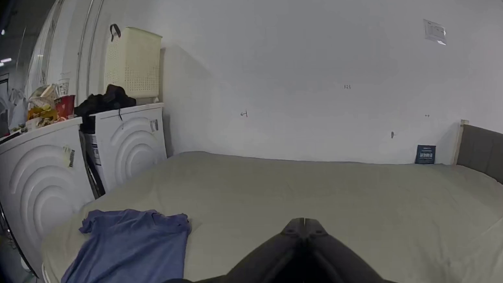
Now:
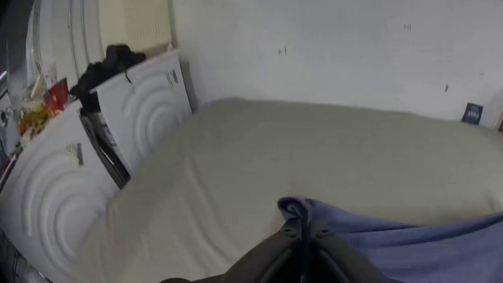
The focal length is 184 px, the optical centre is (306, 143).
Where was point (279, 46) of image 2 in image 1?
[241, 108]
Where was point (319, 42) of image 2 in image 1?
[273, 105]
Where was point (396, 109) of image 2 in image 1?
[345, 160]
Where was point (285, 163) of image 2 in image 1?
[228, 195]
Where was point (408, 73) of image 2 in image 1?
[352, 126]
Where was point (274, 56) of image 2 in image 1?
[238, 117]
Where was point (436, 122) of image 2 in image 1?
[383, 167]
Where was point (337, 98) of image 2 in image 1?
[290, 153]
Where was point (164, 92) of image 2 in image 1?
[146, 136]
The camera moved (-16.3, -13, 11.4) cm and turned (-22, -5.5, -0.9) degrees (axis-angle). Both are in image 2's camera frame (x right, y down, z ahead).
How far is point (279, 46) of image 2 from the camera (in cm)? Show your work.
Match in image 1: (241, 108)
Lens distortion: too large to triangulate
Estimated depth ≈ 87.1 cm
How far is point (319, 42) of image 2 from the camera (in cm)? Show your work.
Match in image 1: (273, 105)
Lens distortion: too large to triangulate
Estimated depth ≈ 84.1 cm
